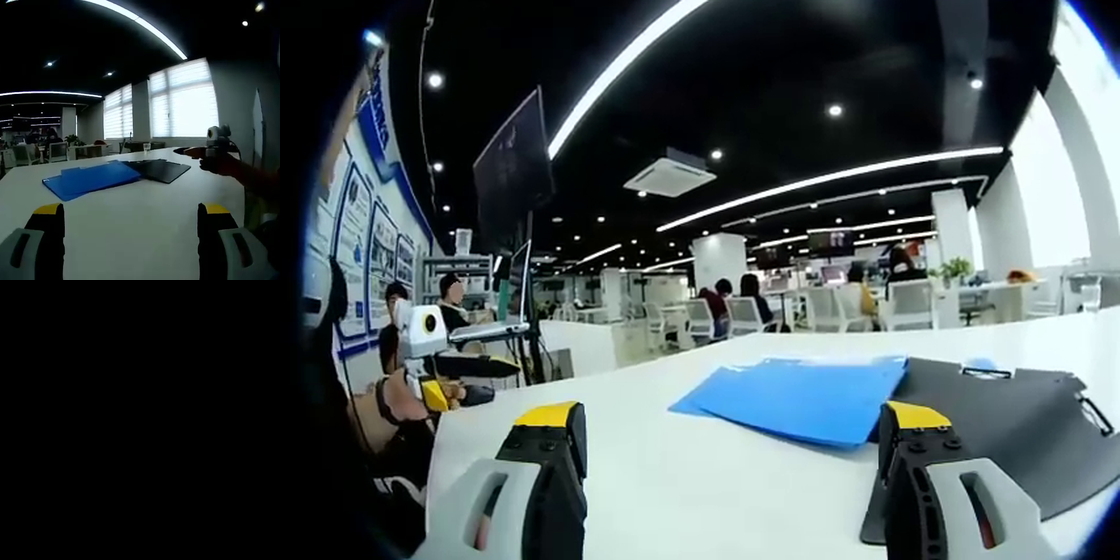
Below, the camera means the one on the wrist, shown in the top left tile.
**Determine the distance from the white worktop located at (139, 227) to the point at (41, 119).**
Close to 7.80 m.

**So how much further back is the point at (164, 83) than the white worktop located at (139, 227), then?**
2.79 m.

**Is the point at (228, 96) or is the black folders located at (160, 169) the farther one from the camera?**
I think the point at (228, 96).

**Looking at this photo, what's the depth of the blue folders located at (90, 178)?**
About 0.48 m.

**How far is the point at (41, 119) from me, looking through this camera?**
Roughly 5.36 m.

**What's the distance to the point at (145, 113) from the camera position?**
Approximately 3.63 m.

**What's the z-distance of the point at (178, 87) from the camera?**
About 2.70 m.

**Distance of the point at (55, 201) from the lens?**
The camera is 0.28 m from the point at (55, 201).

